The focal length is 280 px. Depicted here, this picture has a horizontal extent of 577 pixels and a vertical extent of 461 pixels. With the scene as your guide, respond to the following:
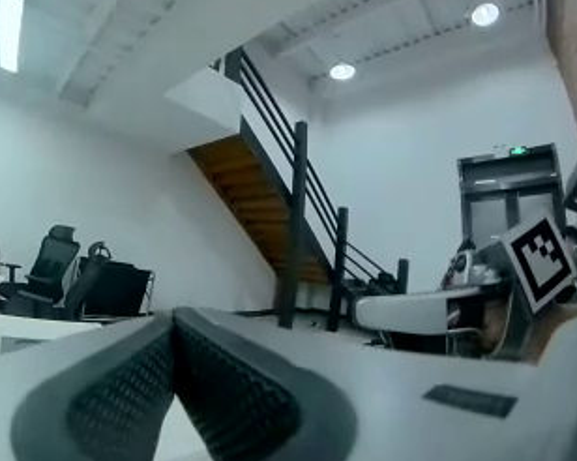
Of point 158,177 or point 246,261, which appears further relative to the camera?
point 246,261

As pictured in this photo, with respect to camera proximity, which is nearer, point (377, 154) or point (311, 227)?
point (311, 227)

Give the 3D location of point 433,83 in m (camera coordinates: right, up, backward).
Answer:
(3.651, 3.218, -6.345)

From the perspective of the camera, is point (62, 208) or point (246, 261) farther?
point (246, 261)

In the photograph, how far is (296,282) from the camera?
489.2 cm

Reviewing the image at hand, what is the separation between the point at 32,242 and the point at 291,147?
14.358ft

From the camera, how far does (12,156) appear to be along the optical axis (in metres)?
2.299

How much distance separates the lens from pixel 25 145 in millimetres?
2429

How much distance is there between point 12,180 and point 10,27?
2.069 m

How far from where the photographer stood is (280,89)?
21.421 feet

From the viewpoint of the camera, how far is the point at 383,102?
6921mm

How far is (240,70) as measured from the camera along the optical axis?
375.4 centimetres

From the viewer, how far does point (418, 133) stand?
6.523m

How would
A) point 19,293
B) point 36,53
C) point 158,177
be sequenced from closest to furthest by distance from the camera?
point 19,293 < point 36,53 < point 158,177

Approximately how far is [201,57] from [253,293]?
5.444m

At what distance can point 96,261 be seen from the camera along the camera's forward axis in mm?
2037

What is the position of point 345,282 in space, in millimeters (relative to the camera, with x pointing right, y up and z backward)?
(1279, -1145, -6744)

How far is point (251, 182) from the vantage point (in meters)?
5.075

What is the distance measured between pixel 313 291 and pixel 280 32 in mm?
6157

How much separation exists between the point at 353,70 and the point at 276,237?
471.0cm

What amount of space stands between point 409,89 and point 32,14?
7592 millimetres

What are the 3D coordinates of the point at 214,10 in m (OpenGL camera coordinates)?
(-0.412, 1.535, -1.577)

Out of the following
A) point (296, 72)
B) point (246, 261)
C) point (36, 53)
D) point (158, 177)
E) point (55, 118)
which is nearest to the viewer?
point (36, 53)
